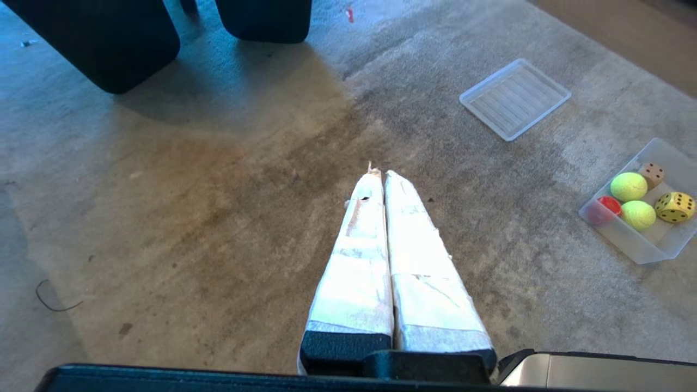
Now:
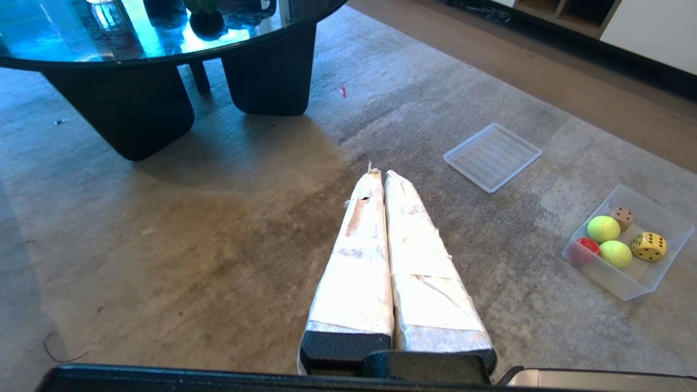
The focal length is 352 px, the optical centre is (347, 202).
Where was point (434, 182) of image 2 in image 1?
[447, 126]
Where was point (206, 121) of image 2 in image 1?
[193, 48]
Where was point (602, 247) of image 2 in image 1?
[624, 207]
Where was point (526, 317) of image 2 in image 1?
[533, 278]
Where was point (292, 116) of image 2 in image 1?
[291, 44]
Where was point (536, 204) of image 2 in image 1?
[557, 155]
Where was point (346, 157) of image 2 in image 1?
[351, 95]
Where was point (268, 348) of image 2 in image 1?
[265, 302]
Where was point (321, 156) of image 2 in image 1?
[322, 93]
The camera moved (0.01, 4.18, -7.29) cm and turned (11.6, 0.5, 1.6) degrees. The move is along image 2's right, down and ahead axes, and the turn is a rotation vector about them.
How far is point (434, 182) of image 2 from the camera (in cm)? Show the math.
In image 1: (447, 126)
Lens distortion: small
Corrected for the turn = (447, 126) rotated by (-11.6, -0.5, -1.6) degrees = (440, 196)
Parallax in y = 196 − 182 = 14 px
Pixels from centre = 196 − 202 = -6 px
Depth = (focal length × move down − pixels from centre × move ahead) / parallax = (352 × 4.18 − (-6) × (-7.29)) / 14 = (1471.36 − 43.74) / 14 = 1427.62 / 14 = 102.0 cm
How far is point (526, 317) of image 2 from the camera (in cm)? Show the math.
In image 1: (533, 278)
Lens distortion: small
Corrected for the turn = (533, 278) rotated by (-11.6, -0.5, -1.6) degrees = (544, 351)
Parallax in y = 351 − 317 = 34 px
Pixels from centre = 351 − 202 = 149 px
Depth = (focal length × move down − pixels from centre × move ahead) / parallax = (352 × 4.18 − 149 × (-7.29)) / 34 = (1471.36 − (-1086.21)) / 34 = 2557.57 / 34 = 75.2 cm
